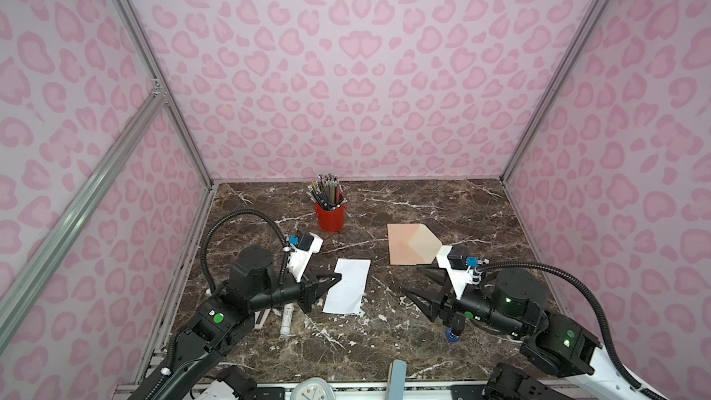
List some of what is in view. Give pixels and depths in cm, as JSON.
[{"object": "red pencil cup", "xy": [330, 224], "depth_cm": 107.9}]
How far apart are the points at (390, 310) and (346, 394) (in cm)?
24.2
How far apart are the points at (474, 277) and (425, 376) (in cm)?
40.3
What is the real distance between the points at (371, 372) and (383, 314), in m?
0.155
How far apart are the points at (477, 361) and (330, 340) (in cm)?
38.7
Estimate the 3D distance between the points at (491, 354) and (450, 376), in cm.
13.2
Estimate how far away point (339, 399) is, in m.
0.772
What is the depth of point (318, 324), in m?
0.876
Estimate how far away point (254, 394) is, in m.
0.675
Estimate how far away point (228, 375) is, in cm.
66.3
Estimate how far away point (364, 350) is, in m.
0.829
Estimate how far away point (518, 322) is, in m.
0.501
